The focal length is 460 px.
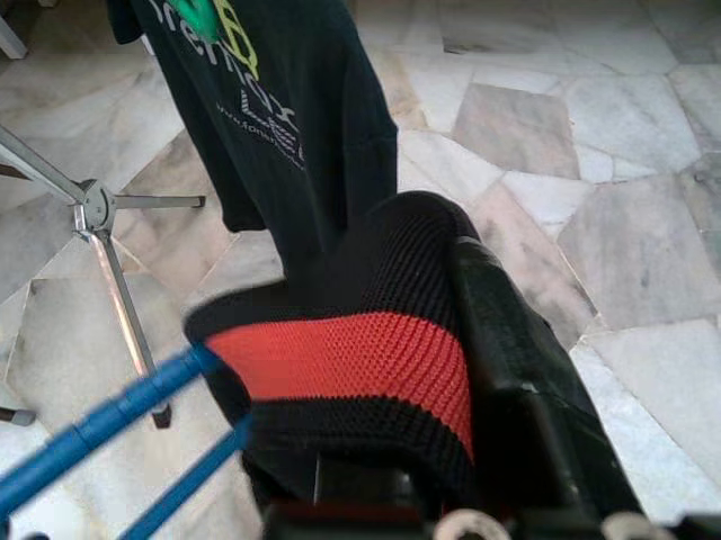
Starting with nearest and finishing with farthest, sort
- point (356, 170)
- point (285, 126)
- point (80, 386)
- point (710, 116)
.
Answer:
point (356, 170), point (285, 126), point (80, 386), point (710, 116)

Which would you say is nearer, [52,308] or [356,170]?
[356,170]

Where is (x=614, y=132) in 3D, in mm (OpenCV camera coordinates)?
(623, -322, 1093)

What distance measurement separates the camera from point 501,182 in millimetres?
1032

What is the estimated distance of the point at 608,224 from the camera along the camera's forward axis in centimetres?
96.8

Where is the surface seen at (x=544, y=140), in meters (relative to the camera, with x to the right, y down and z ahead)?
(0.449, -0.301, 1.089)

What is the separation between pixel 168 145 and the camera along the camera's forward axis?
113.0 centimetres

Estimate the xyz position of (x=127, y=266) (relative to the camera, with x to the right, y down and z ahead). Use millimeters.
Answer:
(-498, 5, 968)

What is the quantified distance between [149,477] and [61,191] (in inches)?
19.40

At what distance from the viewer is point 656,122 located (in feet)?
3.618

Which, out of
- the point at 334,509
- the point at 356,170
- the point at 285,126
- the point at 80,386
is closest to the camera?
the point at 334,509

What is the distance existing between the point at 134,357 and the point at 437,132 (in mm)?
831

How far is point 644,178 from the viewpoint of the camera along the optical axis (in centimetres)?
102.2

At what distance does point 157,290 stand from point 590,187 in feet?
3.201

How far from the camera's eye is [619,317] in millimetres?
866

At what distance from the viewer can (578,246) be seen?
3.098ft

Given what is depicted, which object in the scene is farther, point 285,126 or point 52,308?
point 52,308

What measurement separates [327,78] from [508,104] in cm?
104.2

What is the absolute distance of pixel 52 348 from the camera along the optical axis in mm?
886

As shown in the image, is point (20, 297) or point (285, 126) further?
point (20, 297)

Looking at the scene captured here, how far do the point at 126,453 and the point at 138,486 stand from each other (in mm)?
61

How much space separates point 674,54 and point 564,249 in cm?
73.6

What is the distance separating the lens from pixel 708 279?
2.940 feet
